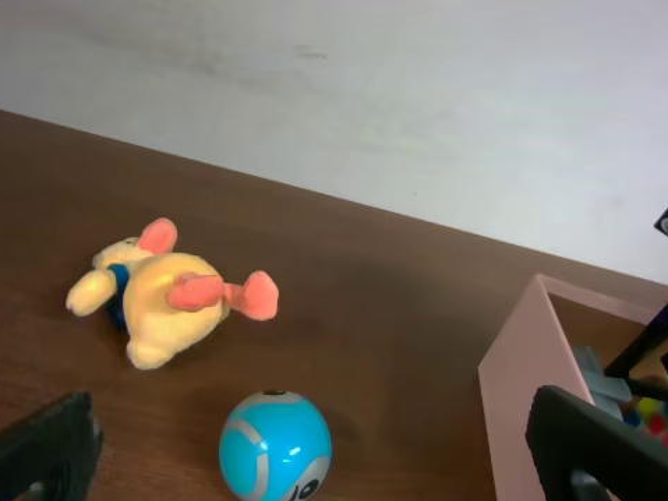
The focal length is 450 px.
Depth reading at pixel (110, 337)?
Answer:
0.308m.
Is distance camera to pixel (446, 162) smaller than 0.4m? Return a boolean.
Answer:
False
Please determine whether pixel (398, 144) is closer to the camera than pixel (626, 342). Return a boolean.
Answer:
False
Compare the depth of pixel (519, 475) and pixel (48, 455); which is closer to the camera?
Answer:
Pixel (48, 455).
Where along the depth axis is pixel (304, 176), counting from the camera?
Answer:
0.608m.
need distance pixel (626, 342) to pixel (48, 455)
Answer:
0.389m.
